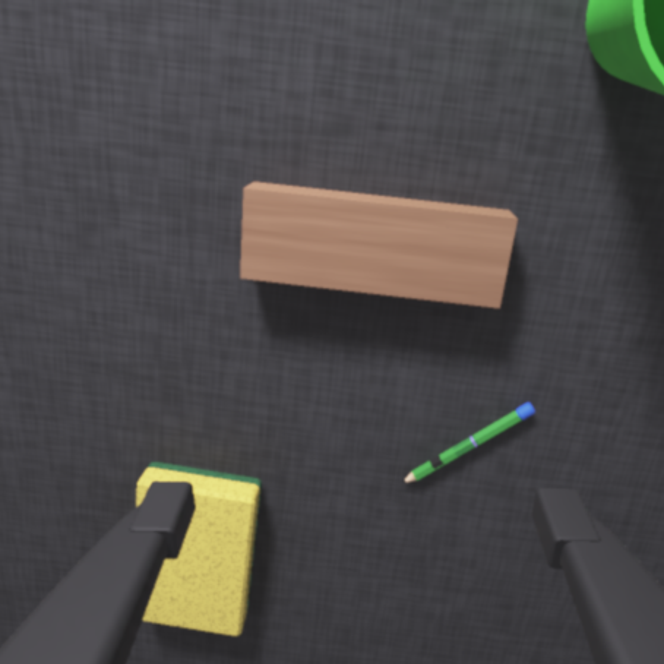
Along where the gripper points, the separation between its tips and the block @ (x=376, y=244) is 19cm.
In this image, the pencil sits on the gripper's right.
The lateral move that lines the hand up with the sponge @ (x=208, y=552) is 10cm to the left.
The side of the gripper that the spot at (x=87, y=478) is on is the left.
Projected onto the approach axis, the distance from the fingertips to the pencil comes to 19cm.
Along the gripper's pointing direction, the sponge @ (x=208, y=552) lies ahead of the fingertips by 17cm.
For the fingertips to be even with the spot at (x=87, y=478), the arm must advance 21cm.
